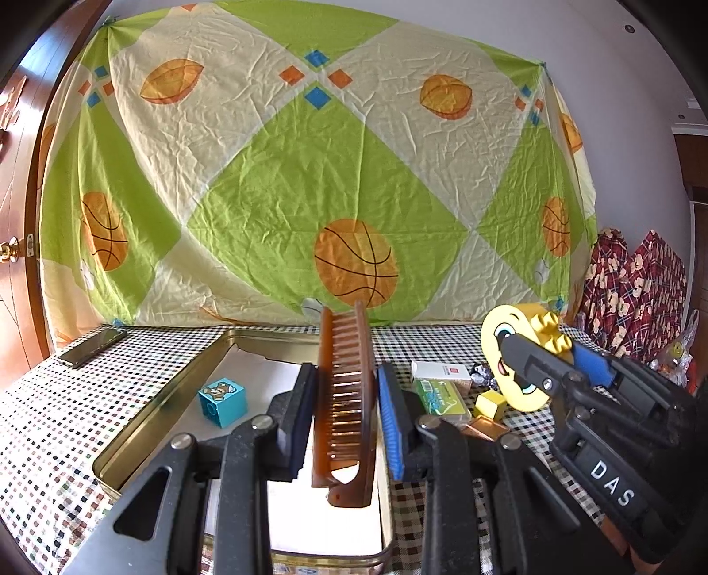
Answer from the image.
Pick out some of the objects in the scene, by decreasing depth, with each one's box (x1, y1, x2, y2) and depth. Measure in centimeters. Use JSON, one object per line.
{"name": "metal tray", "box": [93, 327, 393, 574], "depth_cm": 36.1}
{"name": "white small box", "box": [411, 360, 472, 396], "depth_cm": 31.9}
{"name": "yellow toy block", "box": [474, 390, 507, 422], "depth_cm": 24.6}
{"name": "blue toy block", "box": [198, 378, 248, 428], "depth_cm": 22.2}
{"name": "white paper sheet", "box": [153, 346, 383, 556], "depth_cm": 13.9}

